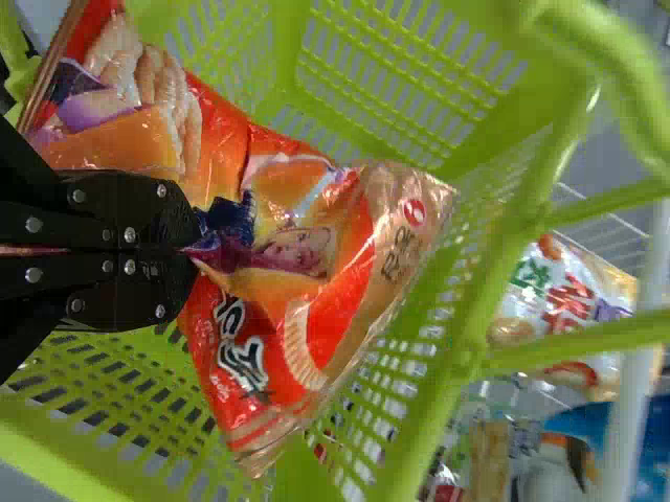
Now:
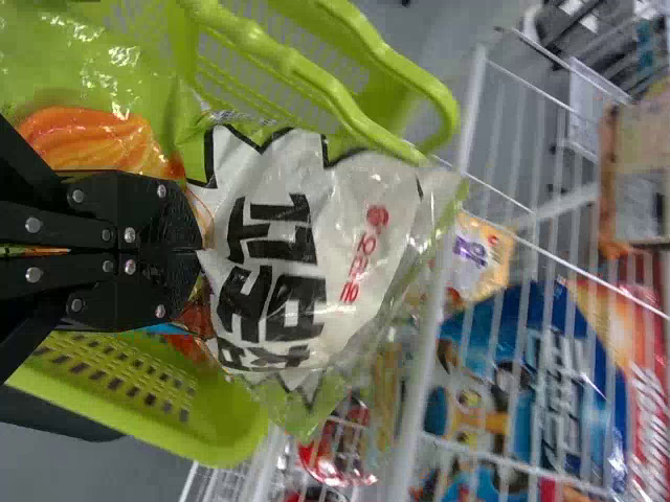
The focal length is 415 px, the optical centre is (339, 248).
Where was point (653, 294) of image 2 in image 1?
out of view
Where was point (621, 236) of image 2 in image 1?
out of view
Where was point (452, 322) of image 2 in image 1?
[589, 417]
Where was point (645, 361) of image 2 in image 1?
out of view
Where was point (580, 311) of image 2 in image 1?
out of view
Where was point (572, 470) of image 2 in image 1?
out of view
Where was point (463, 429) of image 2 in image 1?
out of view
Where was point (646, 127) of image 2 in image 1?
out of view
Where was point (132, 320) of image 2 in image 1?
on the gripper
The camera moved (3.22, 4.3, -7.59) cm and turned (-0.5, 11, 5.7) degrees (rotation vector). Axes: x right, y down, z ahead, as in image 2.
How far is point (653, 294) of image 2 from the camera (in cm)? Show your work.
In image 1: out of view, so can't triangulate
Estimated depth ≈ 38.0 cm
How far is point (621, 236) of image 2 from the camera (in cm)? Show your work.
In image 1: out of view, so can't triangulate
Estimated depth ≈ 34.5 cm
